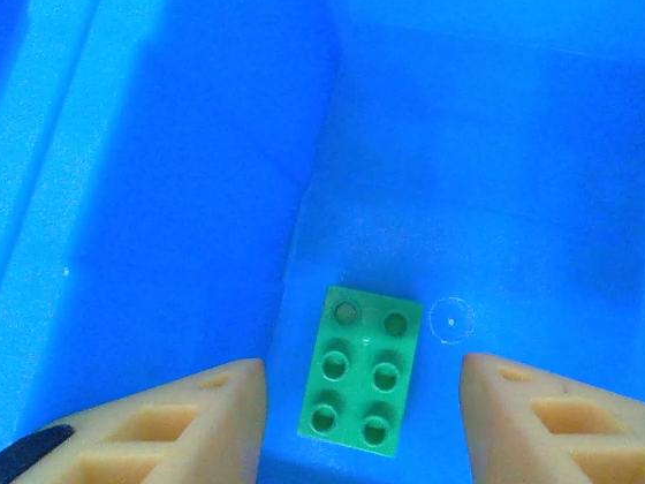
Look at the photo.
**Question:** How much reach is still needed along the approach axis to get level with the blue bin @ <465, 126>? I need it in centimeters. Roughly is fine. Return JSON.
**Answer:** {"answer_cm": 10}

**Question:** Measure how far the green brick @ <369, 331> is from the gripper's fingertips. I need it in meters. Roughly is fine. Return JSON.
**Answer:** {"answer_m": 0.06}

